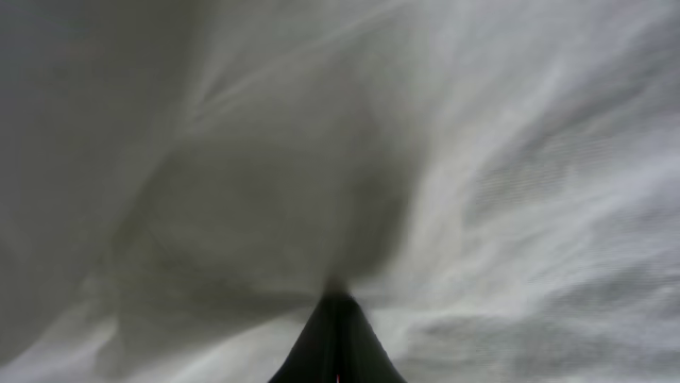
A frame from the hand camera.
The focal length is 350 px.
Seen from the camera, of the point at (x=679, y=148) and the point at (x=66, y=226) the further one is the point at (x=66, y=226).
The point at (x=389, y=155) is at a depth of 7 centimeters.
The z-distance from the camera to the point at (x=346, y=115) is 7 centimeters.
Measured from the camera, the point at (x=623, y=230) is 7 centimeters away.
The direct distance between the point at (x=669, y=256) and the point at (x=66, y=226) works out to 15 centimeters.
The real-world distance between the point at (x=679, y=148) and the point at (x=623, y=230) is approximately 2 centimeters.
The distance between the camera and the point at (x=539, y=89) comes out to 6 centimeters.
